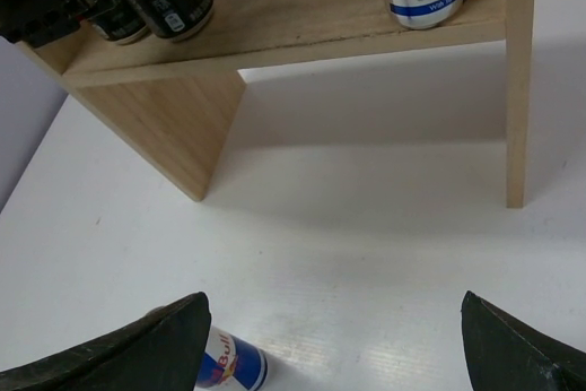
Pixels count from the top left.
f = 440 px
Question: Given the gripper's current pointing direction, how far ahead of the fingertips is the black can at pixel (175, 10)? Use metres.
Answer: 0.258 m forward.

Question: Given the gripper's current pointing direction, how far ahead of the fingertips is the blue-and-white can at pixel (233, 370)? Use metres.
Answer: 0.087 m forward.

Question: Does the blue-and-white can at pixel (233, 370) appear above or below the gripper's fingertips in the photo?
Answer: In the photo, the blue-and-white can at pixel (233, 370) is below the gripper's fingertips.

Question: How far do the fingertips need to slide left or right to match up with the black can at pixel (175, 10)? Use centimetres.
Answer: It comes to 12.3 cm to the left.

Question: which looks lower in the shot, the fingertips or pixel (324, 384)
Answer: In the shot, pixel (324, 384) appears lower than the fingertips.

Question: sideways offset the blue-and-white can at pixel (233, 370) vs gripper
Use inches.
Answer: Approximately 3.8 in to the left.

